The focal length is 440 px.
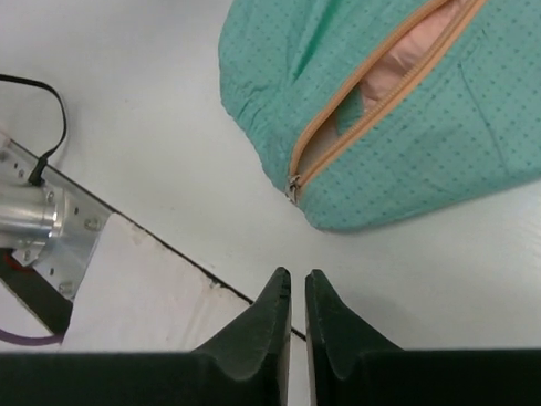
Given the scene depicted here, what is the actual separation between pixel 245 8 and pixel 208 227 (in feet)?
0.492

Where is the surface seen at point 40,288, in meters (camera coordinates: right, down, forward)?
(-0.212, 0.078, 0.418)

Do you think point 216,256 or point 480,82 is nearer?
point 480,82

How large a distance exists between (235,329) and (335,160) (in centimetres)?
16.0

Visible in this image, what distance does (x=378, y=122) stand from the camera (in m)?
0.228

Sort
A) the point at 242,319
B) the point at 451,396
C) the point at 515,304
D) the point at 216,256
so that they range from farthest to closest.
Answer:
the point at 216,256
the point at 515,304
the point at 242,319
the point at 451,396

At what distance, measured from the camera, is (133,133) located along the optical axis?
383 millimetres

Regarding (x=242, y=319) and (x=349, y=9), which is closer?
(x=242, y=319)

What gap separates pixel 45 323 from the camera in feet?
1.326

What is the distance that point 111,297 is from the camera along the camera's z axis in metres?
0.361

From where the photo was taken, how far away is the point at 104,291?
0.366 m

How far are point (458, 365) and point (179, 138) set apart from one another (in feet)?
1.105

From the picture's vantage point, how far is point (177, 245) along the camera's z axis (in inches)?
13.17

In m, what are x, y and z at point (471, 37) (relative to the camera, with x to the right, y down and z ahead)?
(0.100, -0.083, 0.214)

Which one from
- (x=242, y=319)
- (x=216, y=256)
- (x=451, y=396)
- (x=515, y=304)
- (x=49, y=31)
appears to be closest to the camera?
(x=451, y=396)

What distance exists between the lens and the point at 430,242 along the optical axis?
23.9cm

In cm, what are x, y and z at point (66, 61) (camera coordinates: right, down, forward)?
(-20.3, -14.2, 45.6)

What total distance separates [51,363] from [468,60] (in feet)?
0.750

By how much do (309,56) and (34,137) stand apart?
1.063 feet

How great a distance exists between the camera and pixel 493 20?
0.693 ft

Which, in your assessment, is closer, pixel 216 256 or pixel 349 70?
pixel 349 70

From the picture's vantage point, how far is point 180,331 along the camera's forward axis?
0.317 metres
